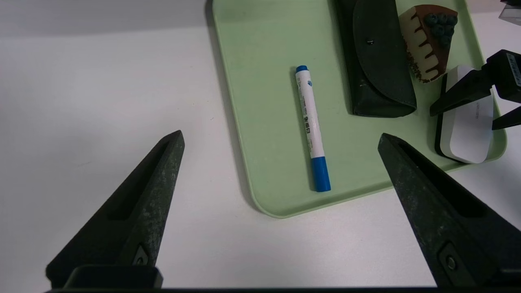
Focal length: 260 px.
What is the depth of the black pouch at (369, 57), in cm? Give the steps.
Actual size ~ 7.1 cm
Edges: (345, 62), (406, 51)
Size in the image = sqrt((406 - 345)**2 + (62 - 51)**2) = 62 px
Depth = focal length * actual size / size in the image = 260 * 7.1 / 62 = 29.8 cm
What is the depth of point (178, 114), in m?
0.27
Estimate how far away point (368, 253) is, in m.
0.30
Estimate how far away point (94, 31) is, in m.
0.27
